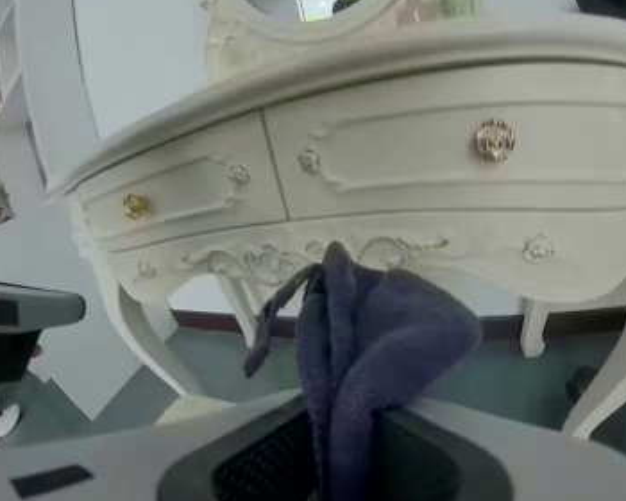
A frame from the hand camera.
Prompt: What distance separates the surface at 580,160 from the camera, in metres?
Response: 0.150

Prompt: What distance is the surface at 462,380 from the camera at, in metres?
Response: 0.664

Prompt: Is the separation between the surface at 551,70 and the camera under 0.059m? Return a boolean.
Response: false

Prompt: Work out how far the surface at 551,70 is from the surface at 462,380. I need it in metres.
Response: 0.784

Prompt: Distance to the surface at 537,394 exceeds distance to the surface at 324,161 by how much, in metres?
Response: 0.279

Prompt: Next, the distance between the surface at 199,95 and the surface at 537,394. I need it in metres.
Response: 0.957

